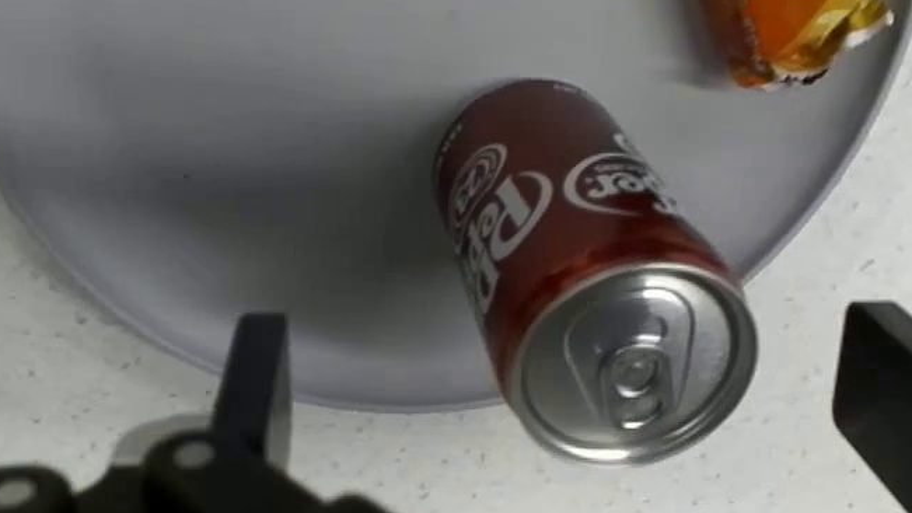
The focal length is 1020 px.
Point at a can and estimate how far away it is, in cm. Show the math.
Location: (603, 289)
Edge pixels: (487, 346), (675, 202)
Size in the image = sqrt((675 - 487)**2 + (346 - 202)**2) = 237 px
True size ~ 5.3 cm
Distance from the camera = focal length * true size / size in the image = 1020 * 5.3 / 237 = 22.8 cm
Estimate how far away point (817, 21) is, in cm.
27.2
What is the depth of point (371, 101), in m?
0.30
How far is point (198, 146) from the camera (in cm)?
29.9
